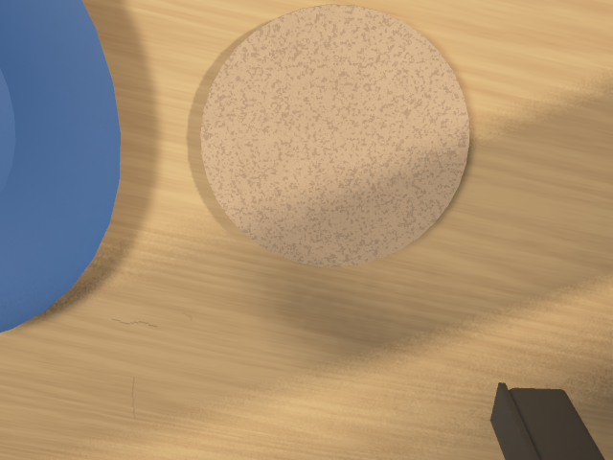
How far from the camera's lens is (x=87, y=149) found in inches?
6.74

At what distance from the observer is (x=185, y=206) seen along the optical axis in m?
0.193

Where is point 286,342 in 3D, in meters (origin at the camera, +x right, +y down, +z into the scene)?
(-0.008, 0.045, 0.216)

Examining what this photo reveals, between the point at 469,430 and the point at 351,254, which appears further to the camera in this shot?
the point at 469,430

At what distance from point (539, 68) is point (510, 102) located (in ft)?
0.042

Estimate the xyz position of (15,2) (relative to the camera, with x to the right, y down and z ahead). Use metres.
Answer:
(-0.083, -0.065, 0.156)

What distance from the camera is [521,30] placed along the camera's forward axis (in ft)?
0.542

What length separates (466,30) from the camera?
0.166 m

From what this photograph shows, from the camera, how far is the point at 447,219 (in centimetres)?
19.2

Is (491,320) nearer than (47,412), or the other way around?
(491,320)

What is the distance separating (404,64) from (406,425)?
0.149 metres

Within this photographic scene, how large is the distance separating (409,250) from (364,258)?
1.7 cm

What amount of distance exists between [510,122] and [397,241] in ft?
0.177

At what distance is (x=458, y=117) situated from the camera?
0.566ft

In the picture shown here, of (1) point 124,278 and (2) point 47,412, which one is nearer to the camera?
(1) point 124,278

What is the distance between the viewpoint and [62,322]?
0.215 m

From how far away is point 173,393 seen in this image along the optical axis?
0.749 ft
